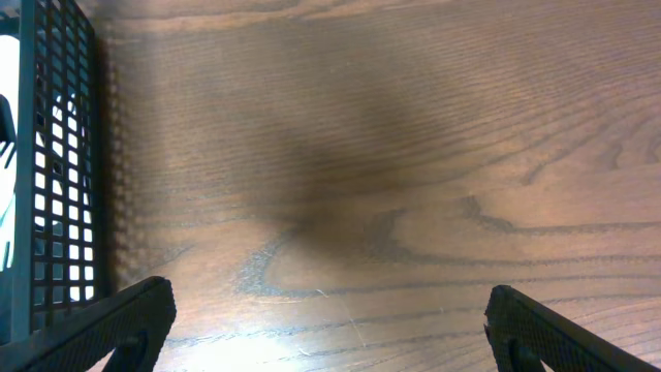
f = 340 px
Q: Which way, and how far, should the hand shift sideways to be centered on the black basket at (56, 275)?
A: left: 15.2 cm
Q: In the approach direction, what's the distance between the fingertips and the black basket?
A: about 7.5 cm
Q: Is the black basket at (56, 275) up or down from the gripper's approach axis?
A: down
